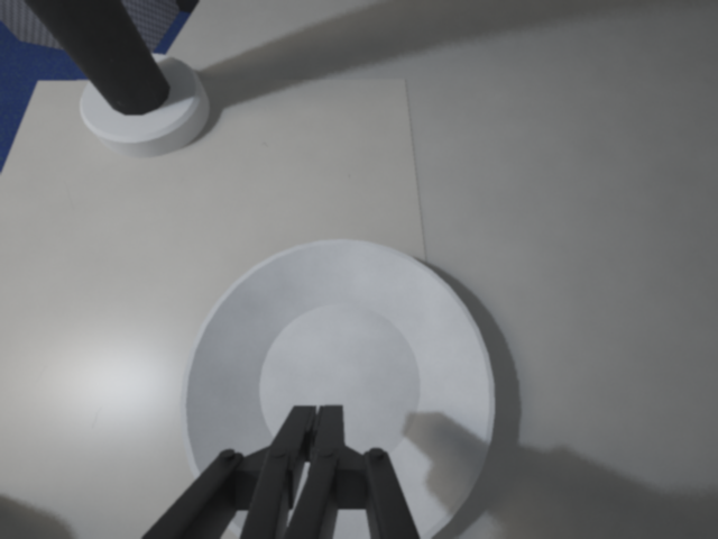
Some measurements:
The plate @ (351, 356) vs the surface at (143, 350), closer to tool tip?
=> Of the plate @ (351, 356) and the surface at (143, 350), the one with less distance to the fingertips is the plate @ (351, 356).
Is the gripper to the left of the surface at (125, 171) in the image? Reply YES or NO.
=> NO
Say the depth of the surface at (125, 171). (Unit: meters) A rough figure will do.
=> From the viewpoint of this photo, the surface at (125, 171) is 0.26 m away.
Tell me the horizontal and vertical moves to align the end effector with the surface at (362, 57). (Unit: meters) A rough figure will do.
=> To face the surface at (362, 57) head-on, the hand should translate 0.02 m to the right and 0.25 m up.
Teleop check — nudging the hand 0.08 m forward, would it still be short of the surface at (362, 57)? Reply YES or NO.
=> YES
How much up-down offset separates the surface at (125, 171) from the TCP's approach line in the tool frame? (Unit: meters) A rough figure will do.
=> To bring the jaws onto the surface at (125, 171) vertically in the wrist view, the gripper should travel 0.13 m up.
